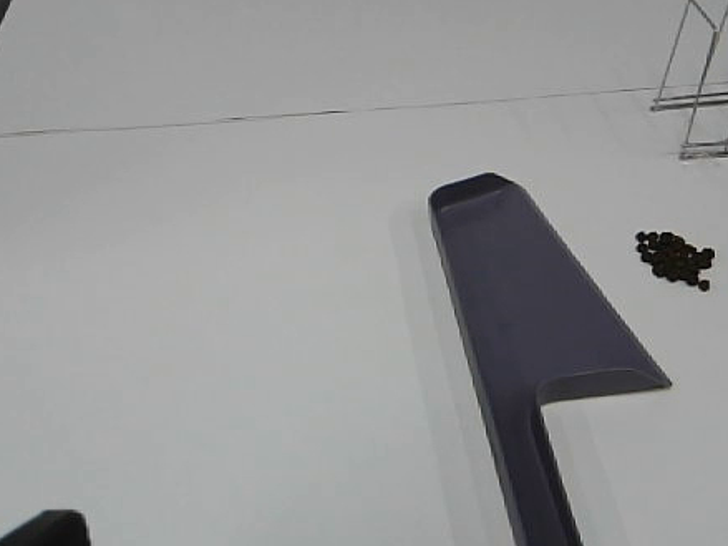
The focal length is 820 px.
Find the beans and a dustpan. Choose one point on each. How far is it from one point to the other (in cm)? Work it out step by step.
Beans: at (679, 258), depth ≈ 54.3 cm
Dustpan: at (539, 327), depth ≈ 49.5 cm
Difference across the image ≈ 11.0 cm
Depth difference = 54.3 − 49.5 = 4.8 cm
Straight-line distance = √(difference across the image² + depth difference²) = √(11.0² + 4.8²) = 12.0 cm
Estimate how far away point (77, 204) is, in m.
0.582
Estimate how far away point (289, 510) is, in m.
0.416
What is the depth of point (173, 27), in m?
0.762
